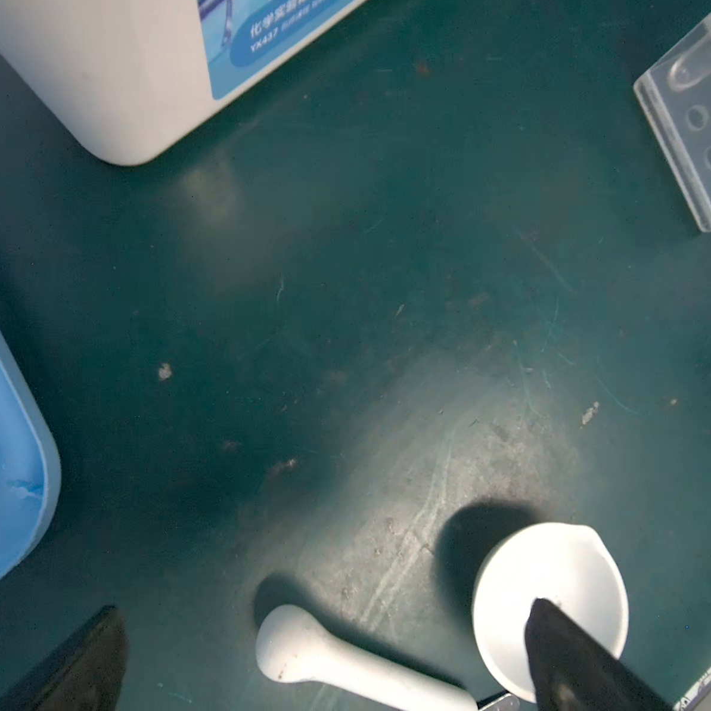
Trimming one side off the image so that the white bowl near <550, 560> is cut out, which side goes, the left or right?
Right.
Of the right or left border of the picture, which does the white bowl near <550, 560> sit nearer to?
Right.
